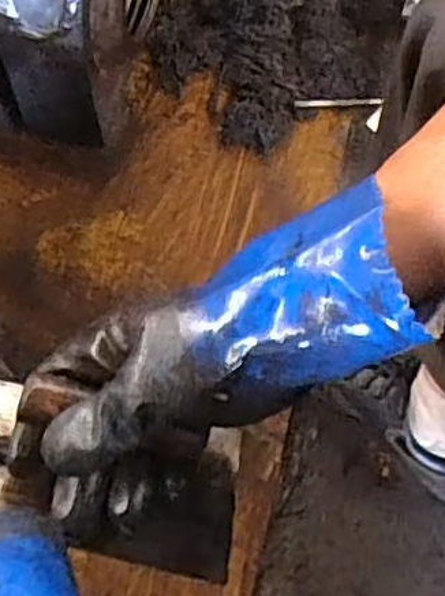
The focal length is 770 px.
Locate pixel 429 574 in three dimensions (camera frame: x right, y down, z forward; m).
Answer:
(0.193, 0.248, 0.757)

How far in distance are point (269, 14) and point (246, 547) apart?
1.895 feet

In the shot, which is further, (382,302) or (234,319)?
(234,319)

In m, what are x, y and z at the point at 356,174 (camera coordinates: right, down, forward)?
(0.158, -0.145, 0.879)

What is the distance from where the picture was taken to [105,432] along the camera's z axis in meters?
0.38

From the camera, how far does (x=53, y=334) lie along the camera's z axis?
807 mm

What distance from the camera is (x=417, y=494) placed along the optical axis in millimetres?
781

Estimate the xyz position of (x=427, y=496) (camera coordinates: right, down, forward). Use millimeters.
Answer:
(200, 186, 779)

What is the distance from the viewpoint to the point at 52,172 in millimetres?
870

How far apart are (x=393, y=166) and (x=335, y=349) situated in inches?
3.74

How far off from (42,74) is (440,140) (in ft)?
1.69

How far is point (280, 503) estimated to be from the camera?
0.77 metres

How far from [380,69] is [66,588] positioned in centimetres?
73.9

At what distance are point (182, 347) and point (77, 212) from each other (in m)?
0.53

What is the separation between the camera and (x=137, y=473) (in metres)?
0.41

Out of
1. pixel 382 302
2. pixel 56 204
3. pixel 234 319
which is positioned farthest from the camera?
pixel 56 204

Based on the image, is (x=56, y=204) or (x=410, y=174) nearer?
(x=410, y=174)

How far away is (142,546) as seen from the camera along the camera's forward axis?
0.43 m

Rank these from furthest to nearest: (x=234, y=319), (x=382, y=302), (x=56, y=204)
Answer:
(x=56, y=204) > (x=234, y=319) > (x=382, y=302)

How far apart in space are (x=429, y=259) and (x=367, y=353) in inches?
2.32

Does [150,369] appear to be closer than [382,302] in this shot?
No

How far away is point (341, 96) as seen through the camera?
0.90 metres

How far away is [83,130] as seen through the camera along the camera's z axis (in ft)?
2.80
